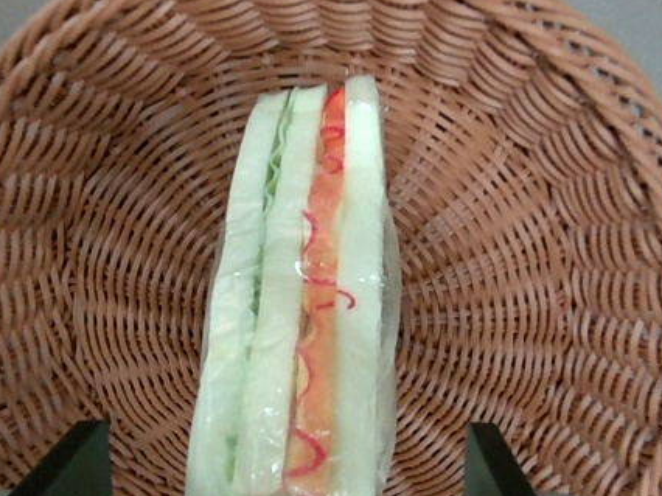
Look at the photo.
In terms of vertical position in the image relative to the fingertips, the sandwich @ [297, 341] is further up.
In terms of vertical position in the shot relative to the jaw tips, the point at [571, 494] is further down.
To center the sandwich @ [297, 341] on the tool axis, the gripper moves 2 millimetres to the right and 24 millimetres up.
